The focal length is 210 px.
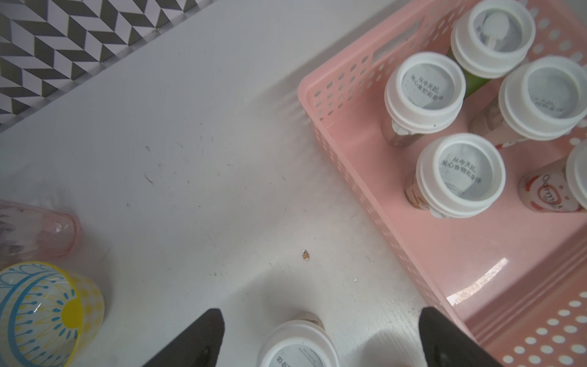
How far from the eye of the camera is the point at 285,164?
27.1cm

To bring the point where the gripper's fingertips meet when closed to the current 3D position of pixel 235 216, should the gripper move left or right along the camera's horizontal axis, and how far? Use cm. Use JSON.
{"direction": "left", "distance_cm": 9.3}

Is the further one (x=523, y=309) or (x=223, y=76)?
(x=223, y=76)

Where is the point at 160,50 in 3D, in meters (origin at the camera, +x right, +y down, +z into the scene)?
(-0.220, -0.201, 0.305)

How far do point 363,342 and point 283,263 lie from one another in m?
0.122

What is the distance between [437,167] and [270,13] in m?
0.321

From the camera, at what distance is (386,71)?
253mm

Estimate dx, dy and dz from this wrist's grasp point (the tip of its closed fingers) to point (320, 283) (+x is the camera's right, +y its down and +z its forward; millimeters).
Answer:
(15, 49, 151)

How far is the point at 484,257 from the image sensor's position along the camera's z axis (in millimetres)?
240

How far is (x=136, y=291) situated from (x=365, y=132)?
0.347m

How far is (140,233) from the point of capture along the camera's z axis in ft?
0.874

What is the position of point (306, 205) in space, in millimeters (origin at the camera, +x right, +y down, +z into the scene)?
(-2, 14, 261)

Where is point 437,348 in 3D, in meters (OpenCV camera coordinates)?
(0.047, 0.052, 0.074)

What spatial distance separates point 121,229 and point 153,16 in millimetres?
297

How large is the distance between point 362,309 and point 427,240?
4.30 inches

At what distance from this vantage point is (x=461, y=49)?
0.207 metres

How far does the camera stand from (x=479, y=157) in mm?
188

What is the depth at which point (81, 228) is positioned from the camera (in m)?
0.270

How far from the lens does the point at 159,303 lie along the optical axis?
0.251m

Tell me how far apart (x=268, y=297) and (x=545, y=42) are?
40.4 cm

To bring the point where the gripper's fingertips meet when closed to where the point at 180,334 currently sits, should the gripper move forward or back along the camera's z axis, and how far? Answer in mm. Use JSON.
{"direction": "back", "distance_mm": 21}

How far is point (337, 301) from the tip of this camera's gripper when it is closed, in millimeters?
165

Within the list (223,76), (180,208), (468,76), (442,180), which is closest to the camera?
(442,180)

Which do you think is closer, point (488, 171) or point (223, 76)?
point (488, 171)

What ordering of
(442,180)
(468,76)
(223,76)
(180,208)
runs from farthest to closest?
(223,76) → (180,208) → (468,76) → (442,180)

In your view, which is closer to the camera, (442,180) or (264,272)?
(442,180)

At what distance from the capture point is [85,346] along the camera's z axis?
218 mm
